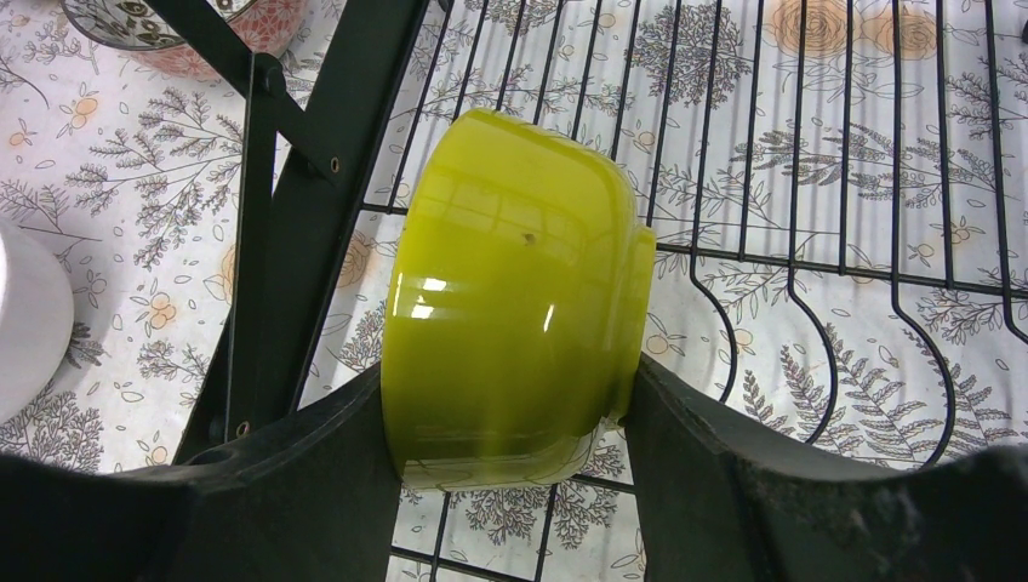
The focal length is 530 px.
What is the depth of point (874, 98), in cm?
23.5
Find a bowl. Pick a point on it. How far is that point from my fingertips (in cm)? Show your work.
Where the fingertips would meet: at (516, 361), depth ≈ 14.9 cm
Bowl: at (519, 287), depth ≈ 10.5 cm
Ahead = object depth − fingertip depth = 10.5 − 14.9 = -4.4 cm
Right of the fingertips ≈ 0.1 cm
Down from the fingertips ≈ -2.0 cm
Distance = √(ahead² + right² + down²) = √((-4.4)² + 0.1² + (-2.0)²) = 4.8 cm
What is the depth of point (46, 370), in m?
0.22
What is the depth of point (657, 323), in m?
0.22
